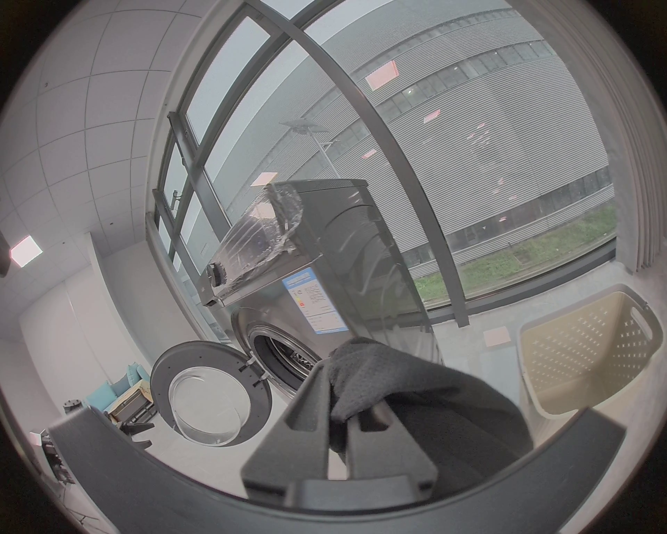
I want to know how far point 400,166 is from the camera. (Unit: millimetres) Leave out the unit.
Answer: 667
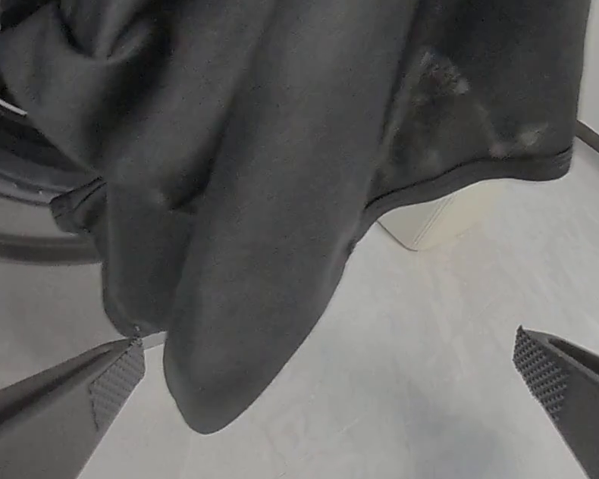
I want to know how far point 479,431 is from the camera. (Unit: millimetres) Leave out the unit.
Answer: 589
